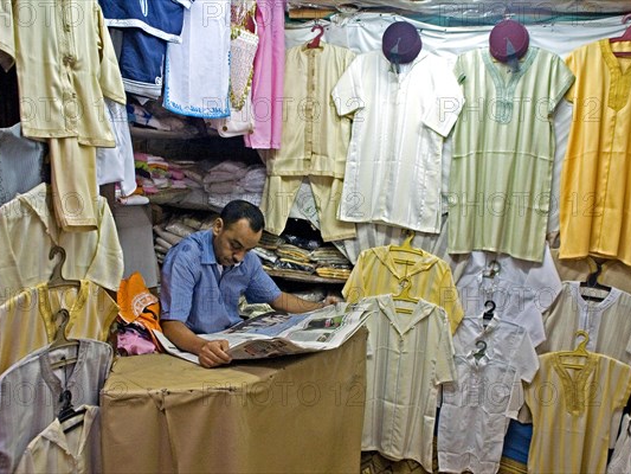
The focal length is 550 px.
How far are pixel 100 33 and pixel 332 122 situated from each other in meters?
1.29

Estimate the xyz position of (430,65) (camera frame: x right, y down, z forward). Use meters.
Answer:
(0.56, -0.83, 2.67)

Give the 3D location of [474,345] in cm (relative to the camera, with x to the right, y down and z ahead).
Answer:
(80, 54, 276)

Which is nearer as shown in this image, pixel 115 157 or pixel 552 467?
pixel 115 157

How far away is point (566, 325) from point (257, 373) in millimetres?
1720

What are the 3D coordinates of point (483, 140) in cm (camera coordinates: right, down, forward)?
(80, -46, 263)

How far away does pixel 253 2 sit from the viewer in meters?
2.57

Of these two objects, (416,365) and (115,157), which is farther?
(416,365)

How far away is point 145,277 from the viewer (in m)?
2.73

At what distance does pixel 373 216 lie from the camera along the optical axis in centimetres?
276

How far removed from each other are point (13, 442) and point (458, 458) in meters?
2.10

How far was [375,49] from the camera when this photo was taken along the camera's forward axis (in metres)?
2.82

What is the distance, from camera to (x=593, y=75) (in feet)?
8.07

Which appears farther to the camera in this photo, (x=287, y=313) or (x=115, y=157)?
(x=287, y=313)

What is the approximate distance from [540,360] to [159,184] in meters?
2.03

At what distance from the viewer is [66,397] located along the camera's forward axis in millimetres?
1648

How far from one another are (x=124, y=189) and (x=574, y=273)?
204 centimetres

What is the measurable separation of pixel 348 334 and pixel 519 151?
1352 mm

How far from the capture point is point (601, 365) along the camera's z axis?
252 centimetres

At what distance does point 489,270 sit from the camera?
273cm

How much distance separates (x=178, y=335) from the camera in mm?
1897
